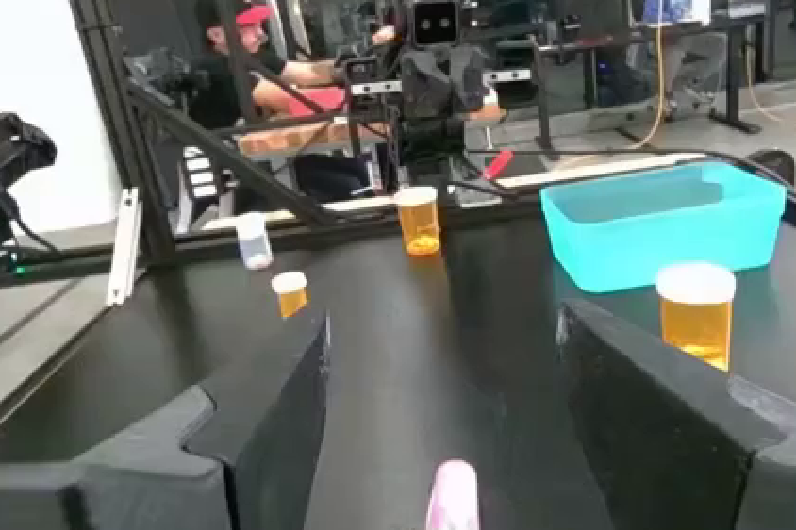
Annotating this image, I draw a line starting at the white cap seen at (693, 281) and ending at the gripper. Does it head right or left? Left.
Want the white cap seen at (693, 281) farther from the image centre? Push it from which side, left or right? Left.
